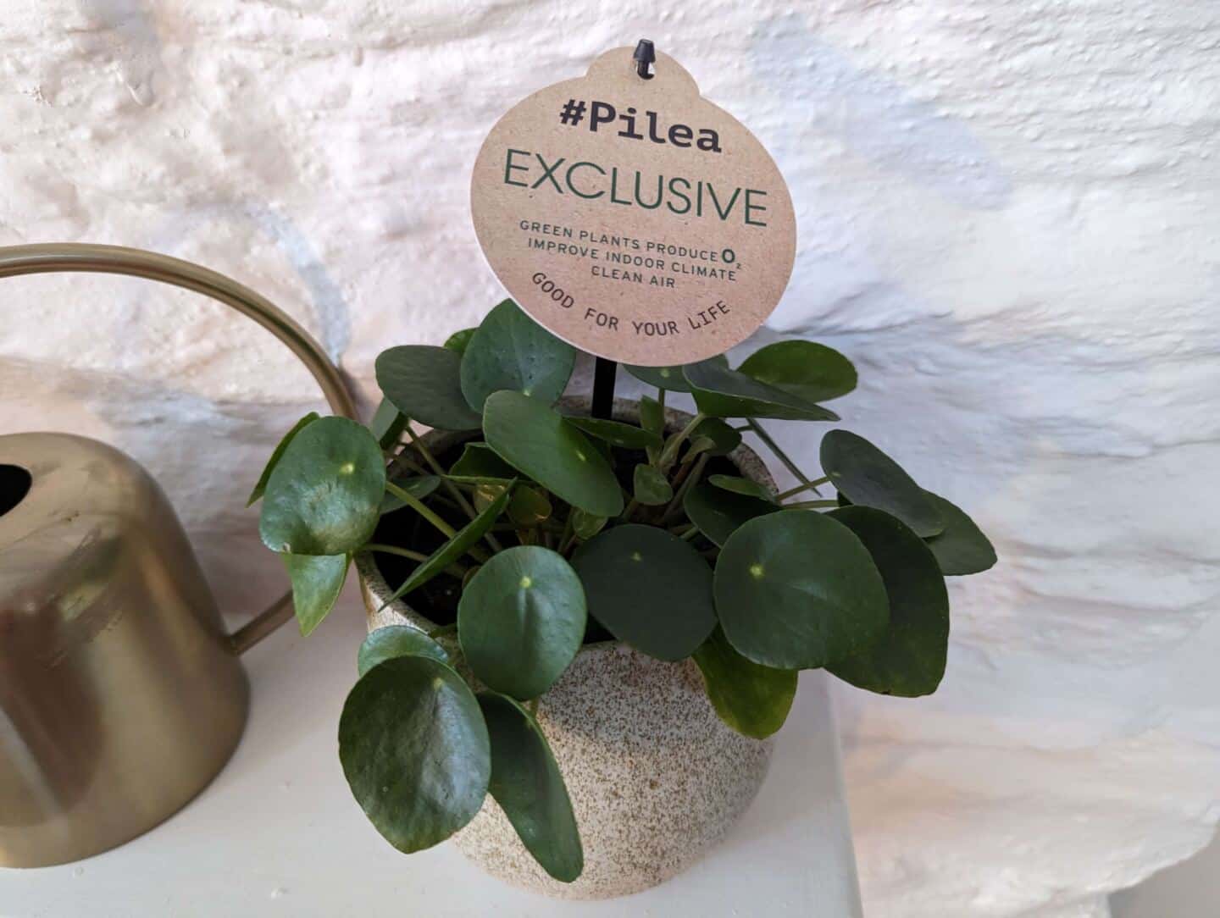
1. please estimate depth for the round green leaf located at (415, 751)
About 0.336 metres from the camera.
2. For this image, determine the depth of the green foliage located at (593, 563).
About 0.359 metres.
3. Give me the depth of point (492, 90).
Maybe 0.442 metres.
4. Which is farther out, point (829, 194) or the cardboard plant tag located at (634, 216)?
My answer is point (829, 194).
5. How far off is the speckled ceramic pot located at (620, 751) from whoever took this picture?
Depth: 0.376 metres.
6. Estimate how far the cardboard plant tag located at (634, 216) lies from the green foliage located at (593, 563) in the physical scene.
Roughly 0.103 metres.
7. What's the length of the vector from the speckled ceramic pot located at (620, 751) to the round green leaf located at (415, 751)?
Estimated: 0.070 metres.
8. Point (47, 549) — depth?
Estimated at 0.426 metres.
